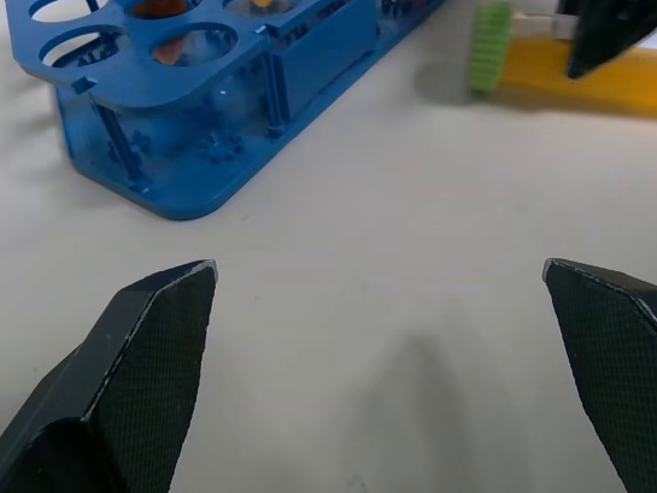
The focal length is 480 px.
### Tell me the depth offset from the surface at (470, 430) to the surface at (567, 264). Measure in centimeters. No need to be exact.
-2cm

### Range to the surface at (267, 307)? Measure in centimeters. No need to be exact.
14cm

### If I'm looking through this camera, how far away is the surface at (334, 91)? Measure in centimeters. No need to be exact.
20cm

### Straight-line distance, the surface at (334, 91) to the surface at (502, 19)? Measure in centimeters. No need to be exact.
7cm

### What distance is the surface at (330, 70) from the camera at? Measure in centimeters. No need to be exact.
20cm

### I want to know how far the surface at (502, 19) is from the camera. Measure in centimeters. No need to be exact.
18cm

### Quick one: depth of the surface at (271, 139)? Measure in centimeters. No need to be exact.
18cm

